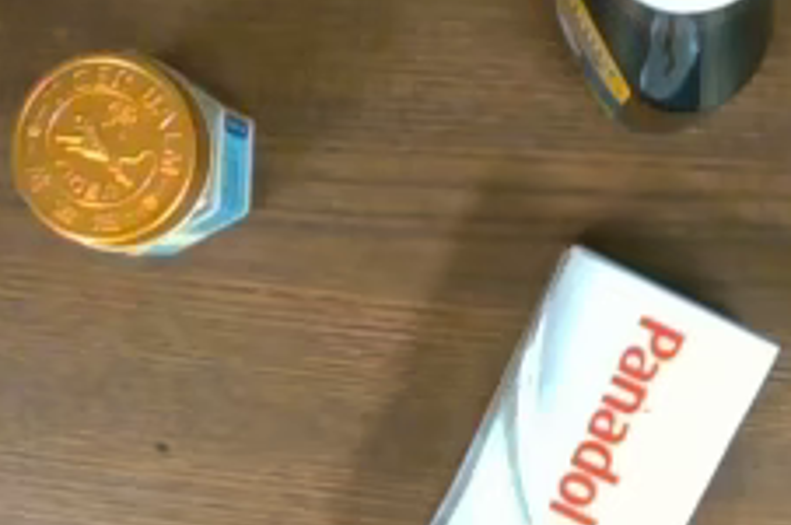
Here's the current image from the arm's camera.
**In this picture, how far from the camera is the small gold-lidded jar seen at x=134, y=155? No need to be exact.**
Around 227 mm

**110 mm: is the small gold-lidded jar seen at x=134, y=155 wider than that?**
No

